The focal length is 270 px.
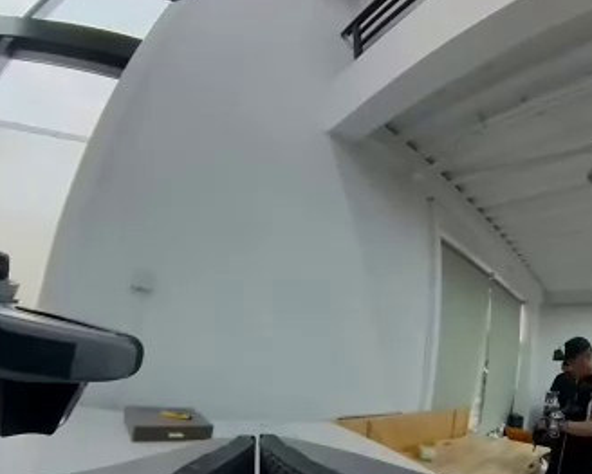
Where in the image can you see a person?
(576,435)

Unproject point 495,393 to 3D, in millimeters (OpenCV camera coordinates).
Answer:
(2944, 2018, 3083)

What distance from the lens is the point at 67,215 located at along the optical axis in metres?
0.826

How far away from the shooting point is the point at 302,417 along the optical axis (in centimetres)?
114.2

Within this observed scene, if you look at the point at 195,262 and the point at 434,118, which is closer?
the point at 195,262

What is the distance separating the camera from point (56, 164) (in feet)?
3.632

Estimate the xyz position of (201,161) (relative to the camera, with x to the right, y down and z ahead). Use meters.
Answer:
(-0.417, -0.356, 1.208)

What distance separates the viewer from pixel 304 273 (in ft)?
4.460

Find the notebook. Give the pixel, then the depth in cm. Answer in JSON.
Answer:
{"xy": [168, 422], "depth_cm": 56.7}

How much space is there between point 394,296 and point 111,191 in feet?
5.490

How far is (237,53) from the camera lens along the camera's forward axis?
1.530 metres

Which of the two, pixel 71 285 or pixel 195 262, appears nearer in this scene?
pixel 71 285

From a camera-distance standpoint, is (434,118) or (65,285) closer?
(65,285)

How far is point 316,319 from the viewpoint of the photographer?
133.2cm

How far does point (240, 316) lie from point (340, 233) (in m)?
0.756

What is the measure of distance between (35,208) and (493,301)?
4.677m

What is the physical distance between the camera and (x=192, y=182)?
115.5 centimetres

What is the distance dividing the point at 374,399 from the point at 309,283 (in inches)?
33.00

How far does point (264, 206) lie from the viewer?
132.9 cm
